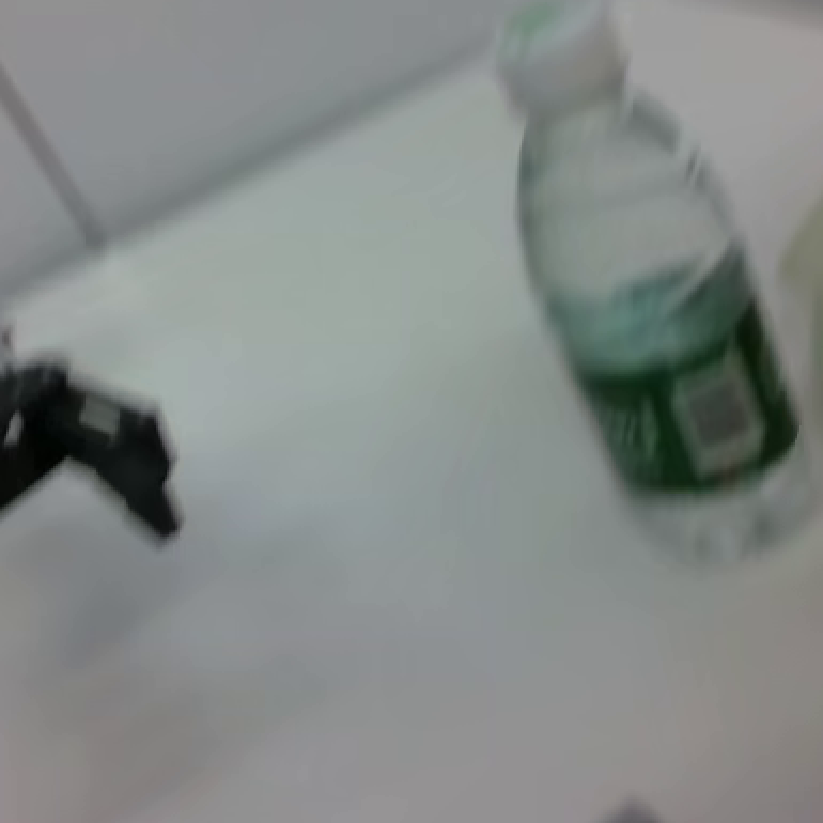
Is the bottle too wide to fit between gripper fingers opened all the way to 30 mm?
Yes.
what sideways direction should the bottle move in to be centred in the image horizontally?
Left.
